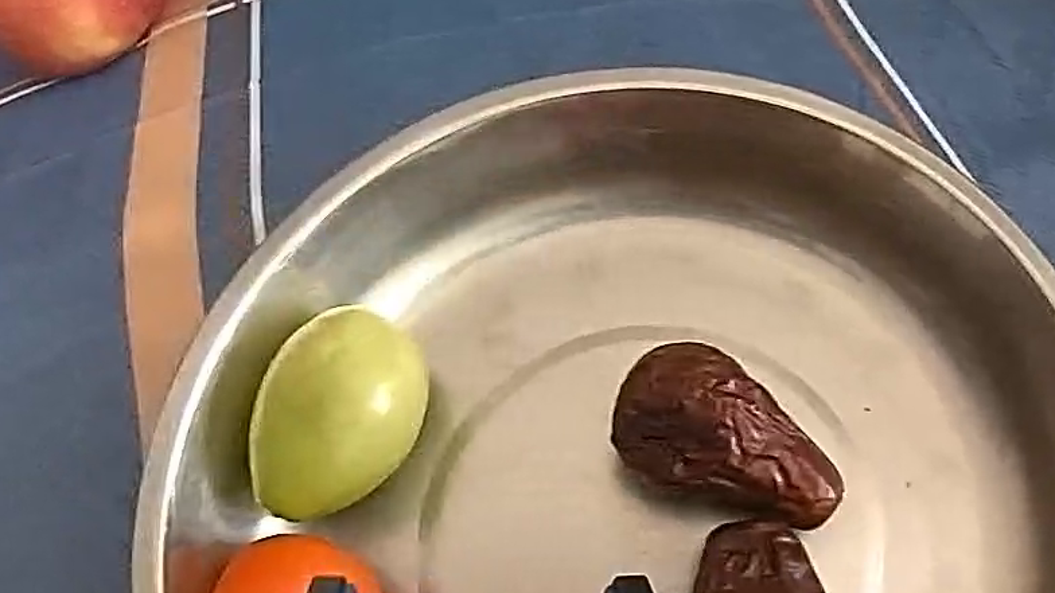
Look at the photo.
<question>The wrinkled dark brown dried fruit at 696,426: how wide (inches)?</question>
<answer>Approx. 1.1 in.</answer>
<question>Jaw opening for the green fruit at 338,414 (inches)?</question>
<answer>Approx. 1.4 in.</answer>
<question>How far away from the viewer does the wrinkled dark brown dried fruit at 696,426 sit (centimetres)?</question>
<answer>Approx. 16.7 cm.</answer>
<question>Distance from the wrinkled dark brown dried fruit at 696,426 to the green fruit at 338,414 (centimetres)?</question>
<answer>Approx. 7.6 cm.</answer>
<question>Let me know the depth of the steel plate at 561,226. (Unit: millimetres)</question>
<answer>Approx. 213 mm.</answer>
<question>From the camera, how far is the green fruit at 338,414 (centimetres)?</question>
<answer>Approx. 17.7 cm.</answer>
